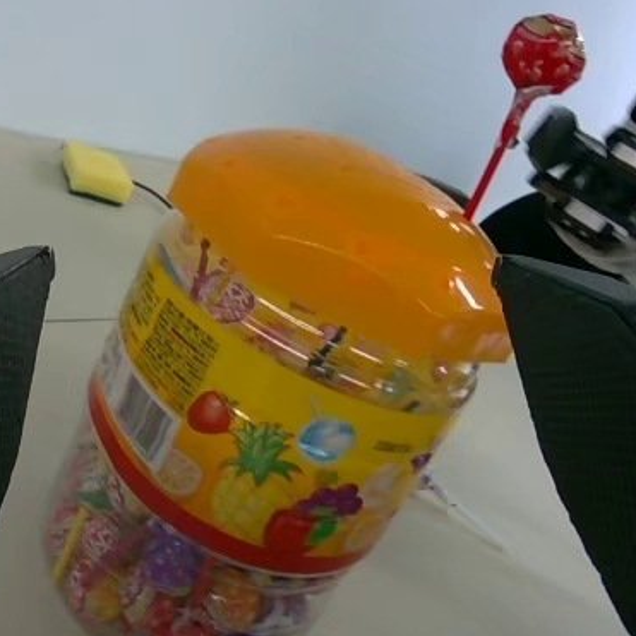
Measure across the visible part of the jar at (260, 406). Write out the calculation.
Physical size: about 10.1 cm
Endpoints: (106, 342), (423, 474)
Size in pixels = sqrt((423 - 106)^2 + (474 - 342)^2) = 343 px
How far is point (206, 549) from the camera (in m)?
0.191
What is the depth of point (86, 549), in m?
0.215
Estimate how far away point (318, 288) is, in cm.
16.5
